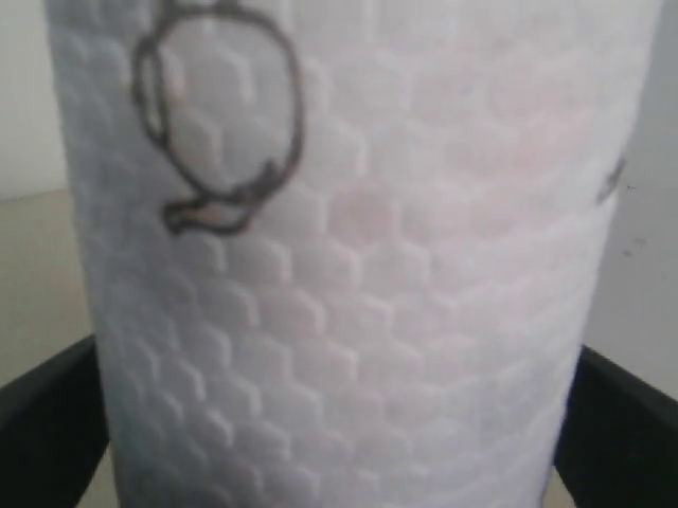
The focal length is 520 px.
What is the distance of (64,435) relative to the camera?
0.096m

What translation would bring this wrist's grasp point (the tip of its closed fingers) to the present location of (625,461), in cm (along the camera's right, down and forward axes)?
(5.0, 0.7, -3.0)

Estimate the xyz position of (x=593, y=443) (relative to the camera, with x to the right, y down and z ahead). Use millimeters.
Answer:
(48, 40, 99)

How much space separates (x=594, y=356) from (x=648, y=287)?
23.6 cm

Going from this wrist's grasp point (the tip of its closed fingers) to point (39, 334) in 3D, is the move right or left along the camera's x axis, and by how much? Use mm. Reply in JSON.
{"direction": "left", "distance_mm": 241}

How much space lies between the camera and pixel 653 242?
296 mm

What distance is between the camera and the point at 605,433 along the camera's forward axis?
3.78 inches

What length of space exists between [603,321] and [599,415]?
263mm

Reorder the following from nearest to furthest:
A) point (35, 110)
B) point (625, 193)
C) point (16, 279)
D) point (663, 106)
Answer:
point (663, 106), point (625, 193), point (16, 279), point (35, 110)

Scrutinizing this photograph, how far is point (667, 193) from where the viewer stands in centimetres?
28.4

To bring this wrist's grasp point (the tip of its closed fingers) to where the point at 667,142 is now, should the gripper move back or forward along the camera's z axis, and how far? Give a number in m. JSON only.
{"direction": "forward", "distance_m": 0.157}

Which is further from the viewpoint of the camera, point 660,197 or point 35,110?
point 35,110

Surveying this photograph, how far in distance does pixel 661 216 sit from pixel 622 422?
0.240 meters

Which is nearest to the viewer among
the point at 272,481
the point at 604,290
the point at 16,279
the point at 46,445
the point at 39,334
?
the point at 272,481

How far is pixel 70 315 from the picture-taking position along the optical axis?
0.457m

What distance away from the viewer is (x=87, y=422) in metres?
0.104

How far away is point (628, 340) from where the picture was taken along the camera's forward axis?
323 millimetres

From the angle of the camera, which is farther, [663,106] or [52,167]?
[52,167]

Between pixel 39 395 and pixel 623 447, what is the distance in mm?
100

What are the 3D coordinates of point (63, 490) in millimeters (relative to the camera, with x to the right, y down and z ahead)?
(-50, 47, 97)

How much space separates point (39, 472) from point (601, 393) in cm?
10.0

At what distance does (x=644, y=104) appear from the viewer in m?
0.280

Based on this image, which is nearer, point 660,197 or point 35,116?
point 660,197

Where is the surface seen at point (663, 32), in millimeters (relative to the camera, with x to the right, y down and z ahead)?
(163, -101, 263)

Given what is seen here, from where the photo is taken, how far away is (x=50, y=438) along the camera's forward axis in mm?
92

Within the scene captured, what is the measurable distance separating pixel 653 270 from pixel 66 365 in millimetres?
307

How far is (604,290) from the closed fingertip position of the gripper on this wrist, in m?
0.264
